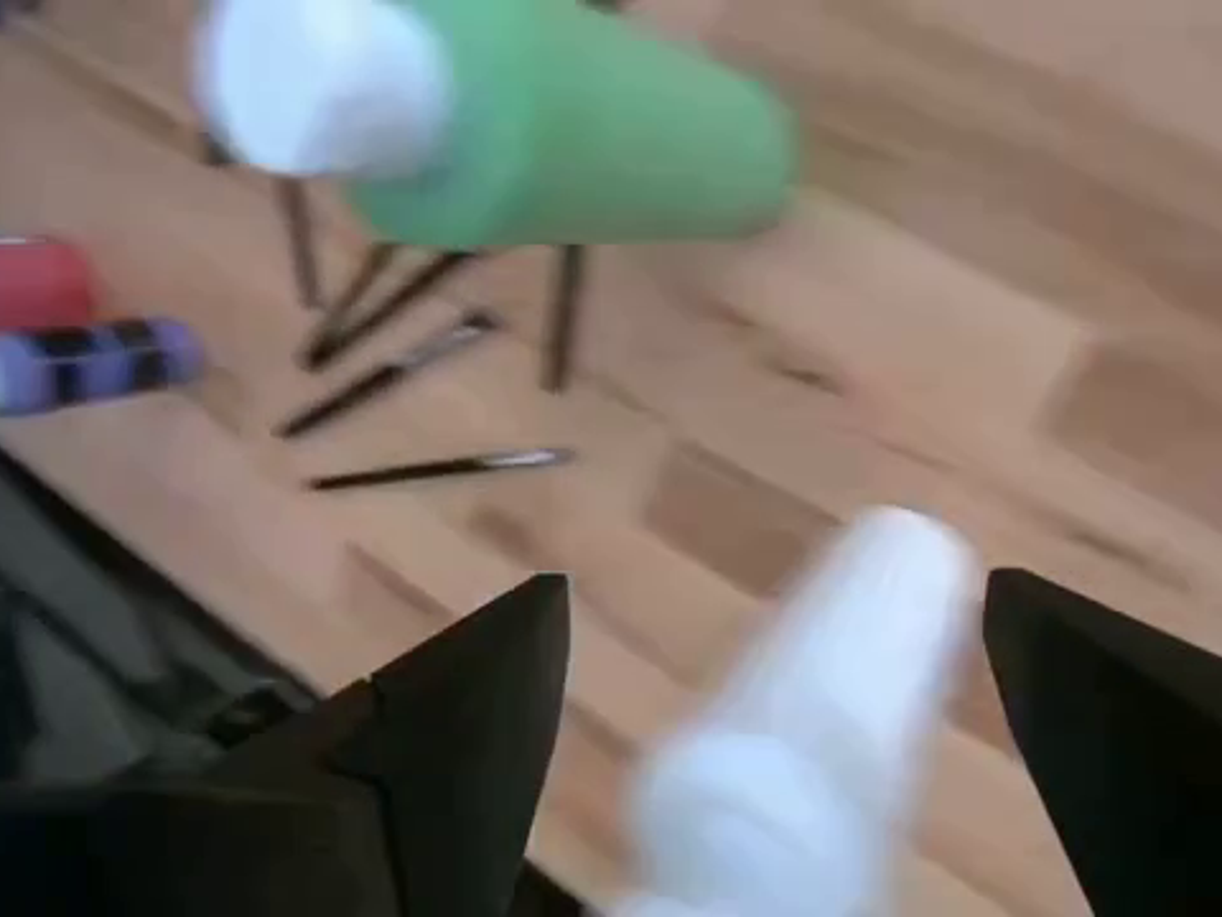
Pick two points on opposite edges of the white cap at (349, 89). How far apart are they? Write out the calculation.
Real size ~ 3.8 cm
Endpoints: (199, 89), (451, 89)
Size in pixels = 451 - 199 = 252 px
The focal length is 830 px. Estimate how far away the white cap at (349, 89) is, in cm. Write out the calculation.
Distance = focal length * real size / size in pixels = 830 * 3.8 / 252 = 12.5 cm
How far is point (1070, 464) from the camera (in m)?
0.241
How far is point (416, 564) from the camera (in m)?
0.358
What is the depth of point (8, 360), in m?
0.313
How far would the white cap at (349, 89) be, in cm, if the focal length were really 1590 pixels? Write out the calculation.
Distance = focal length * real size / size in pixels = 1590 * 3.8 / 252 = 24.0 cm
